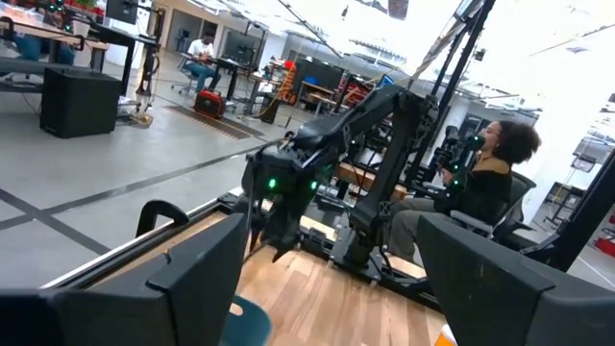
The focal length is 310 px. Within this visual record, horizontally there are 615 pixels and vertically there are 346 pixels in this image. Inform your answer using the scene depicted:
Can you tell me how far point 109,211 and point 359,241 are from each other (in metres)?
2.033

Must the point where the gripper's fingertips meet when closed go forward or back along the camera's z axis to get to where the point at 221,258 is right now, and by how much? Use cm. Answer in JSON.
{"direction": "back", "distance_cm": 2.8}

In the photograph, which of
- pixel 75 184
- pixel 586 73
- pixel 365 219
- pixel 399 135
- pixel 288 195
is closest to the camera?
pixel 288 195

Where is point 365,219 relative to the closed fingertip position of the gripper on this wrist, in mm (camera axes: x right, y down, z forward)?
(113, 78, 575)

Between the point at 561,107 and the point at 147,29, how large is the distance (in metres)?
5.797

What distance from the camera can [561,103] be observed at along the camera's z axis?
422.7 cm

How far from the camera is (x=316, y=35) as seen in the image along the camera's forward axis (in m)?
4.830

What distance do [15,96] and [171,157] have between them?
1.880 meters

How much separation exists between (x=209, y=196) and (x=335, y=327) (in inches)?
97.08

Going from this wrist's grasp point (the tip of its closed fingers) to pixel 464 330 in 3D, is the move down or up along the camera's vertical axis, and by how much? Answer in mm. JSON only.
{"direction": "down", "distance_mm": 21}

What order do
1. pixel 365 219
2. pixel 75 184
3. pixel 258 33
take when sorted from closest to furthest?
pixel 365 219
pixel 75 184
pixel 258 33

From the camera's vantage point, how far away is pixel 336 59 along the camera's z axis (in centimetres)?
494.9

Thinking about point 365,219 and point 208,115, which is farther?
point 208,115

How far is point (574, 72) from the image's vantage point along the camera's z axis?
4.128 metres

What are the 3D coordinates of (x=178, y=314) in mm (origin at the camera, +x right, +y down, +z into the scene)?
(-26, 28, 61)

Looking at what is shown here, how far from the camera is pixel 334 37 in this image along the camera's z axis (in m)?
4.848

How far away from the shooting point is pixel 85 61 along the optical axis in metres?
3.614

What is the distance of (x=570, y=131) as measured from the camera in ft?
13.776

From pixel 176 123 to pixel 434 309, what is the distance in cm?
458.9

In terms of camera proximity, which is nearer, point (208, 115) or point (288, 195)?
point (288, 195)

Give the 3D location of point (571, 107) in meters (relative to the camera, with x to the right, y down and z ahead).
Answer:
(3.556, -0.927, 4.177)

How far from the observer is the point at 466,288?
79 mm

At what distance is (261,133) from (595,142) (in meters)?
4.841

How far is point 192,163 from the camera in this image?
3.393 metres

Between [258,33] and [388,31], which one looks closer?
[388,31]

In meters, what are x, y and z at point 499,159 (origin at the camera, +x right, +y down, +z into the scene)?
(1.099, -0.095, 1.789)

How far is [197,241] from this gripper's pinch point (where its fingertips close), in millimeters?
49
